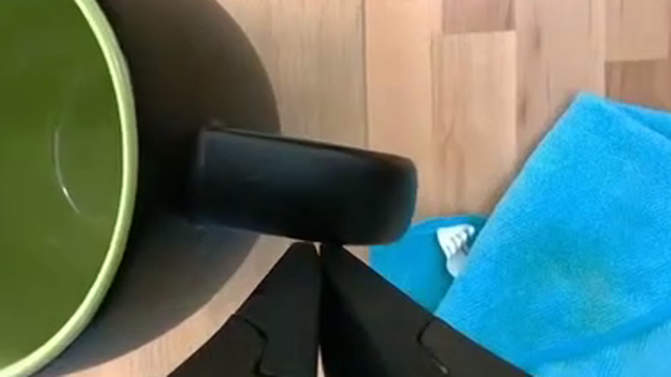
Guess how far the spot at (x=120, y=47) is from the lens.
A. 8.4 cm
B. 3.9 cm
A.
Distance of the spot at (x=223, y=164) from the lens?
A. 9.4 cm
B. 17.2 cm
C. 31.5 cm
A.
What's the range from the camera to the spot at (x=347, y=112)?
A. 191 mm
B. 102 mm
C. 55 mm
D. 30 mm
A.
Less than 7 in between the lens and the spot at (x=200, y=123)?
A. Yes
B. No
A.
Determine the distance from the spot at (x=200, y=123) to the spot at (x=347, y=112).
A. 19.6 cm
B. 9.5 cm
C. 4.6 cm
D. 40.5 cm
B.
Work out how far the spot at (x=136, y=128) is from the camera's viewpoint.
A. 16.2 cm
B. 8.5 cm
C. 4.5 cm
B.
